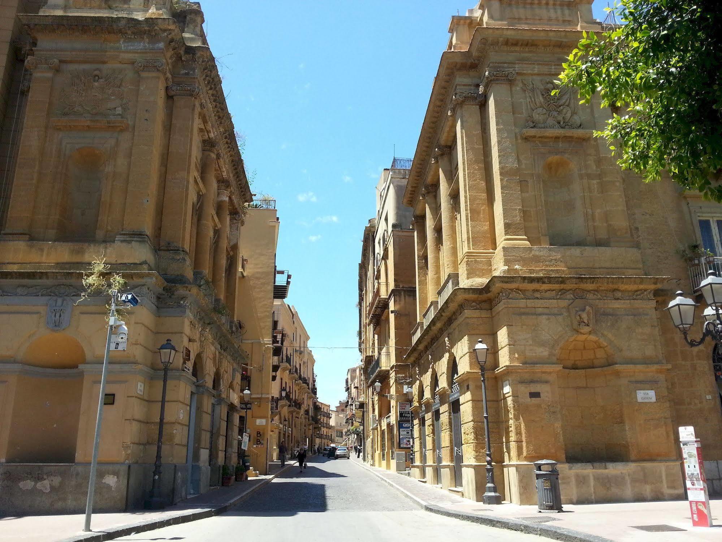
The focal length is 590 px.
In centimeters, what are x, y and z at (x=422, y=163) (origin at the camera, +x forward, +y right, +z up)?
(2564, 268, 464)

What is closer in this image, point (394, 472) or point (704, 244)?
point (704, 244)

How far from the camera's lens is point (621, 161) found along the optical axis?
11469mm

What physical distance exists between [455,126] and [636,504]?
1271cm

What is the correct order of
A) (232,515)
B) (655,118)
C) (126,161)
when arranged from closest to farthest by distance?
(655,118), (232,515), (126,161)

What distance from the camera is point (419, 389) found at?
26078 millimetres

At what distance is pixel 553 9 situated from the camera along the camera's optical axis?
19734mm

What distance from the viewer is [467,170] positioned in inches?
733

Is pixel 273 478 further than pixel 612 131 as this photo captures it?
Yes

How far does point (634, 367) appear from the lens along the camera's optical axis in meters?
15.7

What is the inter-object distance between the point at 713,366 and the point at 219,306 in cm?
1628

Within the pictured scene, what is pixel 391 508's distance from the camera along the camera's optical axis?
52.9 feet

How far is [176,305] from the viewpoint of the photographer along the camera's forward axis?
55.0 ft

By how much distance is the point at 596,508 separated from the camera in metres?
13.4

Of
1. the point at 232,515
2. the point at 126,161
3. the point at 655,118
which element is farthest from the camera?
the point at 126,161

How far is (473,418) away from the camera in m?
16.5

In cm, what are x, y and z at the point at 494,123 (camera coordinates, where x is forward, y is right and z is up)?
(1808, 410, 450)

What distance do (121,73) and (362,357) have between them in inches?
1792

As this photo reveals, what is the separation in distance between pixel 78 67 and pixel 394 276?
2025 cm

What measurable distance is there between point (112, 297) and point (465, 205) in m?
10.5

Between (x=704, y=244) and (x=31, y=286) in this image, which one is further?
(x=704, y=244)

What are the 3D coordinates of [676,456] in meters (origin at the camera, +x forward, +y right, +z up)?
(15.30, 8.16, -4.80)

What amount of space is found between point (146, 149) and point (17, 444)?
8643 mm
